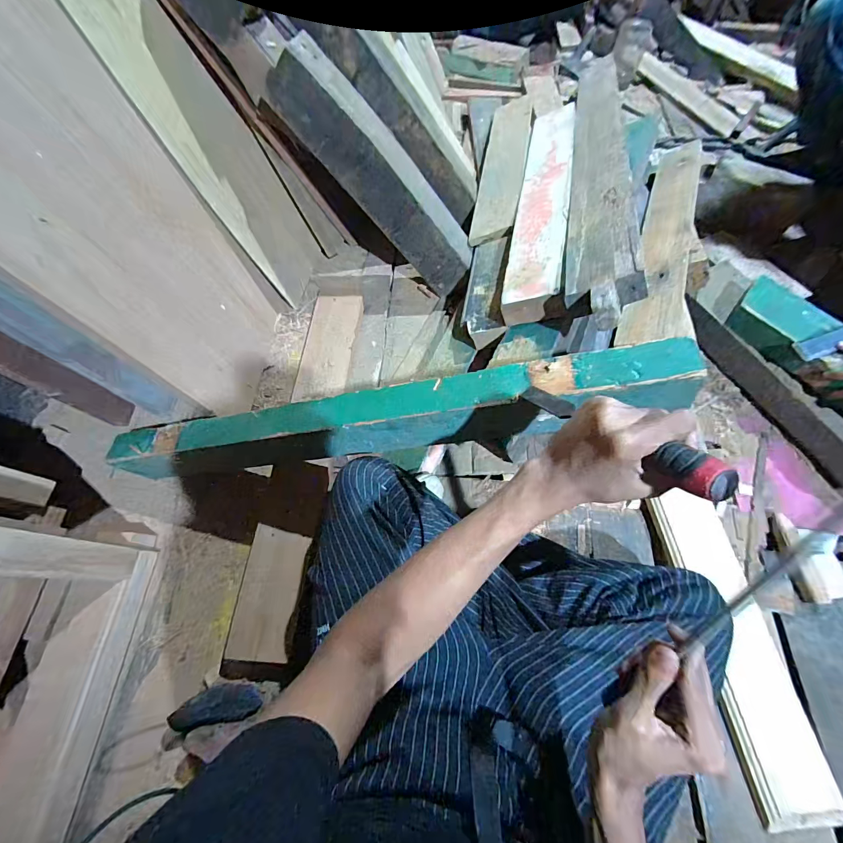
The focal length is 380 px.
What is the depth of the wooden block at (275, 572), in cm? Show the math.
Opposite edges: (301, 463), (251, 679)
Actual span ≈ 38.3 cm
Apparent span = √((301 - 251)² + (679 - 463)²) = 222 px
Distance = focal length × actual span / apparent span = 380 × 38.3 / 222 = 65.6 cm
